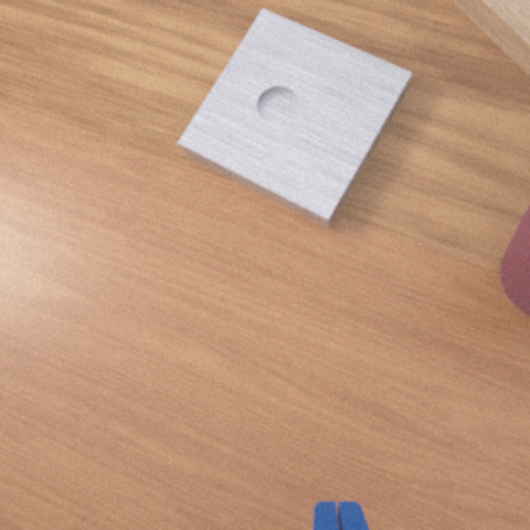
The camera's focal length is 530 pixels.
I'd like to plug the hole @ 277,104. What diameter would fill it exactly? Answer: About 0.026 m.
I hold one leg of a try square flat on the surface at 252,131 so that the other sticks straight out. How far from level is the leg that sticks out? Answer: About 90 deg.
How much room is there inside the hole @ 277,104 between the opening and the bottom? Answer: About 0.005 m.
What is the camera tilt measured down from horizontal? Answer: About 75 deg.
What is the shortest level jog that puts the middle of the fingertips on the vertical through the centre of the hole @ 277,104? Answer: About 0.200 m.
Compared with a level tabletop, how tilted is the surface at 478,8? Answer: About 90 deg.
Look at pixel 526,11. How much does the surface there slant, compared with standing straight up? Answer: About 90 deg.
